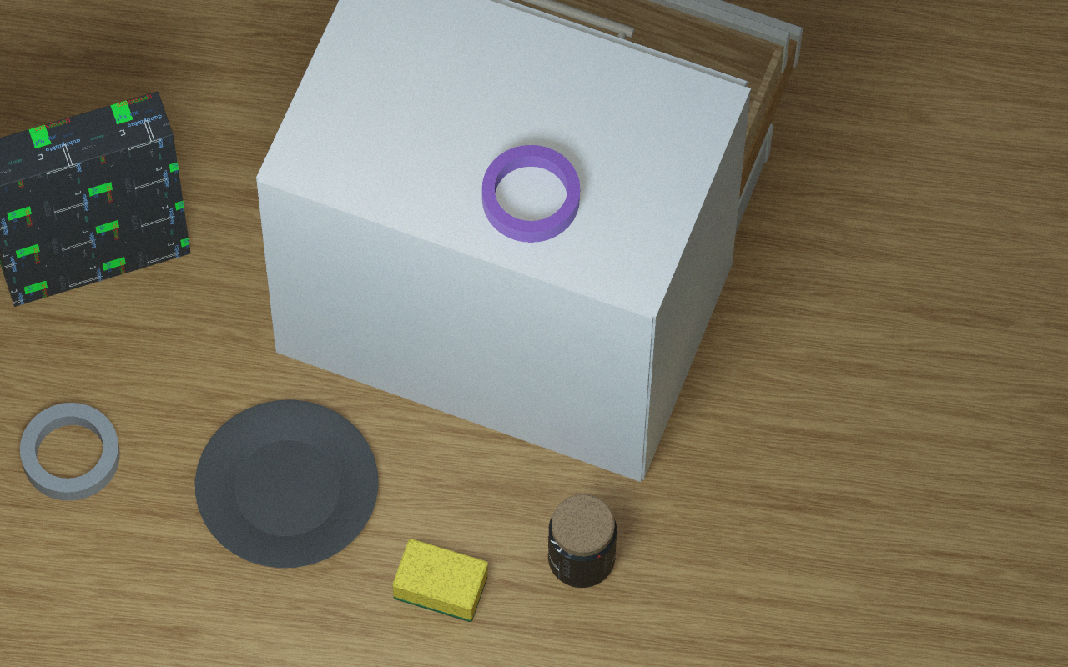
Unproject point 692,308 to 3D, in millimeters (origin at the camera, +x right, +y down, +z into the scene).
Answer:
(174, -28, 4778)

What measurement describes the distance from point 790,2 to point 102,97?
0.817 metres

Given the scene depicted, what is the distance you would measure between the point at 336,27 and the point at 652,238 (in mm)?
417

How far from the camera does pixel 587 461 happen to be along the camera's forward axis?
488.6 centimetres

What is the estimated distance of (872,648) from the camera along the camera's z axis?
4.797 meters

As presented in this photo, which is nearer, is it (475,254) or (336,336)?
(475,254)

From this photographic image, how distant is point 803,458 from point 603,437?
24.3 cm

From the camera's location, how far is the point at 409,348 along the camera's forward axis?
15.742 feet

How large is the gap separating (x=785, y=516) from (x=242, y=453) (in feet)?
2.008

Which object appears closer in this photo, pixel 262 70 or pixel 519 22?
pixel 519 22

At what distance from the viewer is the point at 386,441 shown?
490.0 cm

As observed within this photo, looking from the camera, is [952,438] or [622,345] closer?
[622,345]

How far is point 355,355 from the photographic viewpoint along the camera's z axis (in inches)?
191.75

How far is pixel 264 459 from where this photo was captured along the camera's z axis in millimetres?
4885

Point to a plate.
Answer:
[286,483]

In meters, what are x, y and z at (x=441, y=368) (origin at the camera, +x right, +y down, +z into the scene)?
(-0.102, 0.039, 4.813)

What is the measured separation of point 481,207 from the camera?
4554 millimetres

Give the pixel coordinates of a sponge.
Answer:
[440, 580]

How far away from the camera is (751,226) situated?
5019mm
